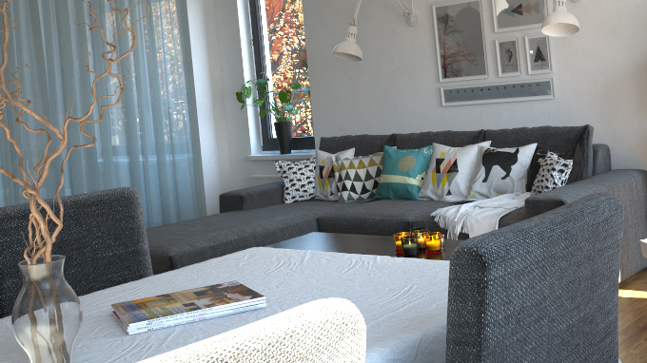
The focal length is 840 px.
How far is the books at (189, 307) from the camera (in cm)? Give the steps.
Edge pixels: (119, 322), (259, 293)
True size ≈ 28.8 cm
Size in pixels = √((259 − 119)² + (322 − 293)²) = 143 px
Distance from the camera = focal length × true size / size in pixels = 840 × 28.8 / 143 = 169.2 cm
